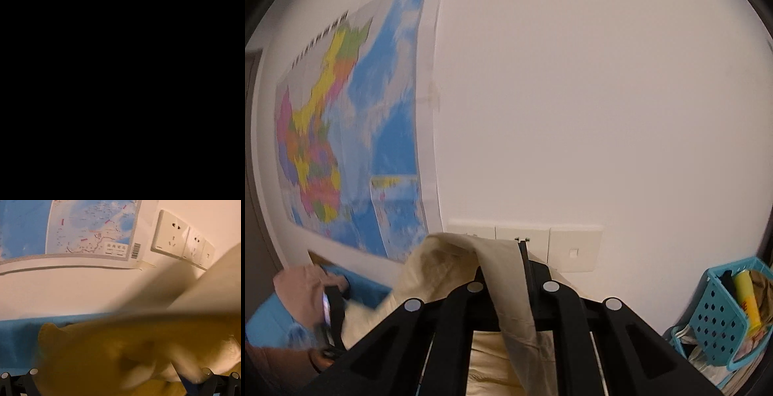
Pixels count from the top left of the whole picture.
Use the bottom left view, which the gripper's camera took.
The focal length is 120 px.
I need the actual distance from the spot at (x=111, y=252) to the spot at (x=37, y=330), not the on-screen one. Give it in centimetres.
distance from the spot at (x=111, y=252) to the spot at (x=37, y=330) is roughly 20.3 centimetres

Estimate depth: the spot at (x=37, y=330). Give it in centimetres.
The camera is separated from the spot at (x=37, y=330) by 18.8 centimetres.

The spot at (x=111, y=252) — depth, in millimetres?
In this image, the depth of the spot at (x=111, y=252) is roughly 203 millimetres.

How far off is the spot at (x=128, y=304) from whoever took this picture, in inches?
The camera is separated from the spot at (x=128, y=304) by 10.9 inches.

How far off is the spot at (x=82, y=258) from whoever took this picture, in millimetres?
The camera is separated from the spot at (x=82, y=258) by 189 millimetres.

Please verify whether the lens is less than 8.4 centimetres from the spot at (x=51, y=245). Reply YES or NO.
NO.

